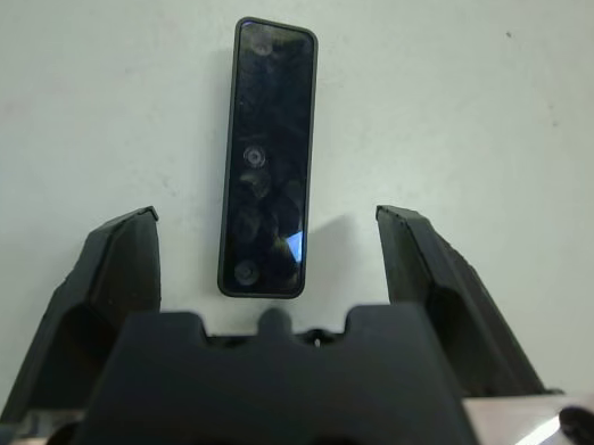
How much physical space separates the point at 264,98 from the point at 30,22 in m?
0.082

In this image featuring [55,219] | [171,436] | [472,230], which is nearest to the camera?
[171,436]

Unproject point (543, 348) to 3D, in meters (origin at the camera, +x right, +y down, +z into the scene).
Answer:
(0.106, 0.055, 0.148)

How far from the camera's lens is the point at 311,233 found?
0.126m

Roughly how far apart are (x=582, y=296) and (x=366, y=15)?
15.6cm

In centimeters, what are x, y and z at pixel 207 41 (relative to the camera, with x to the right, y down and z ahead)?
(-3.2, -6.6, 12.3)

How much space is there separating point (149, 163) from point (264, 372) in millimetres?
90

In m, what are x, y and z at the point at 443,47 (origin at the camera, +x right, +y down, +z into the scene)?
(0.062, -0.075, 0.150)

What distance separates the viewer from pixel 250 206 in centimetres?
10.8

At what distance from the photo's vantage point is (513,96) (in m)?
0.157

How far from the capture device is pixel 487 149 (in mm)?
151

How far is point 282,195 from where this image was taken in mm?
111

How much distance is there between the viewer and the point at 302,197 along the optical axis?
11.3 cm

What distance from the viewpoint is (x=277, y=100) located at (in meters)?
0.114

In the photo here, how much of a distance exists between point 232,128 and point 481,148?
0.355 feet

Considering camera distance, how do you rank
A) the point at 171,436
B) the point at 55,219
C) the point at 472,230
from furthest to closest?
the point at 472,230, the point at 55,219, the point at 171,436

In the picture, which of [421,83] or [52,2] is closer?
[52,2]

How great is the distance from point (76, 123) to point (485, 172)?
0.159 meters

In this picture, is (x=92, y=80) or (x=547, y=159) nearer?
(x=92, y=80)

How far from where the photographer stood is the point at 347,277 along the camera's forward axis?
0.128 meters

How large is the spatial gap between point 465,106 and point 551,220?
0.065 m

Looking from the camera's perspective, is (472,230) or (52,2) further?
(472,230)

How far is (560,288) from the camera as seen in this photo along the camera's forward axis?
0.503 ft
